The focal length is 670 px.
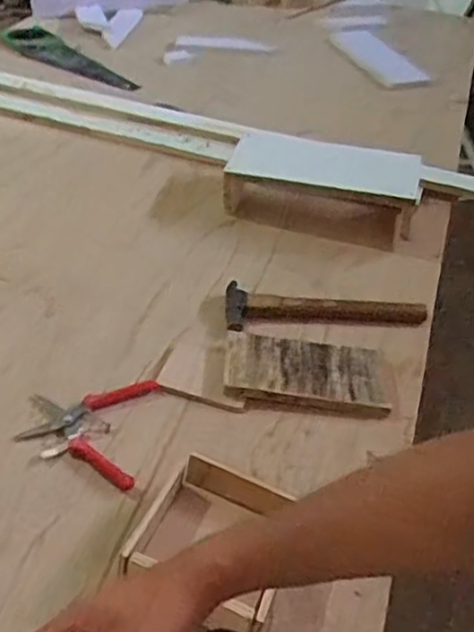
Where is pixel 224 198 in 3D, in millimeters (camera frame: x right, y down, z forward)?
(-22, -211, 1192)

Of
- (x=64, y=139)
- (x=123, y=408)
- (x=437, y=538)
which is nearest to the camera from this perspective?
(x=437, y=538)

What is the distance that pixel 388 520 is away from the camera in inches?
17.98

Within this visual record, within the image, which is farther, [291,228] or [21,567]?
[291,228]

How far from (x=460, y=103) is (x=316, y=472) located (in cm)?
116.7

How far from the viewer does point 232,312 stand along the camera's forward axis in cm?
101.0

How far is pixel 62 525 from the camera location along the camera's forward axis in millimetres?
762

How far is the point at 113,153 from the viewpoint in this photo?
1.408m

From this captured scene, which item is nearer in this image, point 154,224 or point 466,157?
point 154,224

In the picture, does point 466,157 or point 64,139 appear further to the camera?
point 466,157

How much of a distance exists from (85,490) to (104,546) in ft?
0.246

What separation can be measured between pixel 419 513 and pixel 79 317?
0.663 metres

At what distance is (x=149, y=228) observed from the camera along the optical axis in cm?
118.8

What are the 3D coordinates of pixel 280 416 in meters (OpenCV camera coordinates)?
(0.056, 0.129, 0.875)

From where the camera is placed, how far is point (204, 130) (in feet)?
4.519

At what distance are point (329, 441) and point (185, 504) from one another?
8.00 inches

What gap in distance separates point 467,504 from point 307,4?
76.37 inches

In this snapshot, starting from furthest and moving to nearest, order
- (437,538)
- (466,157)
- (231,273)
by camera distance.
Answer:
1. (466,157)
2. (231,273)
3. (437,538)

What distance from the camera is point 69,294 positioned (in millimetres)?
1037

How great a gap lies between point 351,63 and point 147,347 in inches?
49.37

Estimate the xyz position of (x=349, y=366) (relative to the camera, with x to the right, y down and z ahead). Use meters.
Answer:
(0.153, 0.068, 0.924)

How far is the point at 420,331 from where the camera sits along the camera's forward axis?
0.987m

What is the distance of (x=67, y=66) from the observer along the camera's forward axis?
5.409ft
